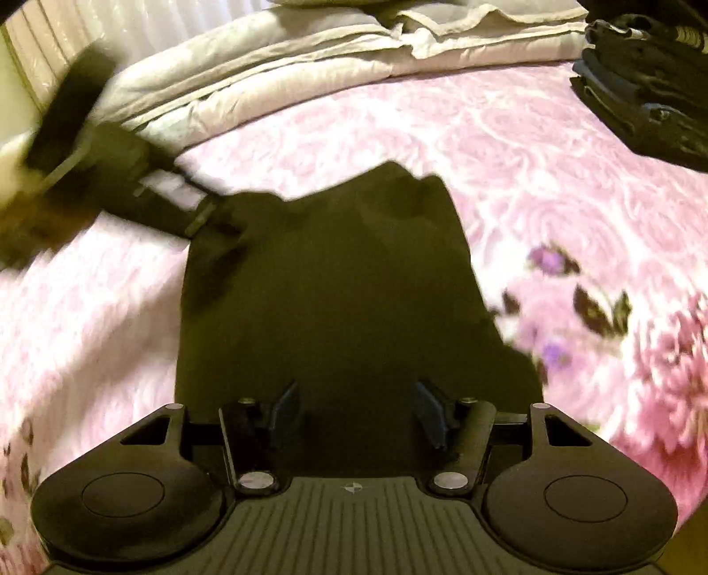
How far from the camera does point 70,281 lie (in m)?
0.368

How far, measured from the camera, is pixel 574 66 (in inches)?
15.97

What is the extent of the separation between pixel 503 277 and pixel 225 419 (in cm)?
23.7

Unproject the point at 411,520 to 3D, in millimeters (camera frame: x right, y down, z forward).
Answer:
(10, 36, 47)

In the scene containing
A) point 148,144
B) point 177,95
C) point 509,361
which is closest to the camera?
point 509,361

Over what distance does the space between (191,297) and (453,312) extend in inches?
8.26

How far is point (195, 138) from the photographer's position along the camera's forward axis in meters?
0.488

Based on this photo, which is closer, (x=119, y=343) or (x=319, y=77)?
(x=119, y=343)

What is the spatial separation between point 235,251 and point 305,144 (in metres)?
0.226

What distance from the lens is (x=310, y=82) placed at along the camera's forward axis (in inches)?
18.52

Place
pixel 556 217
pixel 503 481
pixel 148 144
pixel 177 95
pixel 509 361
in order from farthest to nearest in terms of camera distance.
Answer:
pixel 177 95, pixel 556 217, pixel 148 144, pixel 509 361, pixel 503 481

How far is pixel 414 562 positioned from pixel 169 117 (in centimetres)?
64.0

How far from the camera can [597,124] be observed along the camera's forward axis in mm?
375

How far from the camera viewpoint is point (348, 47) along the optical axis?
446 millimetres

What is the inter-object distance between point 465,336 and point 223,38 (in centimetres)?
60.5

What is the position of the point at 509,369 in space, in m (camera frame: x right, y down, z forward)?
(0.089, 0.036, 0.170)

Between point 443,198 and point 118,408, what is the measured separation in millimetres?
359

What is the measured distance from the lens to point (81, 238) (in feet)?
1.398

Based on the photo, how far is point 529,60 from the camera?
51.1 cm

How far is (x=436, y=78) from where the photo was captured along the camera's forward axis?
49.5 cm

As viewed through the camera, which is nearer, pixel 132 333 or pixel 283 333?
pixel 283 333

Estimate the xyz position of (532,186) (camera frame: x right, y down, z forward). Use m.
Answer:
(0.199, -0.131, 0.311)

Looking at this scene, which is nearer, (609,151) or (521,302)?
(521,302)
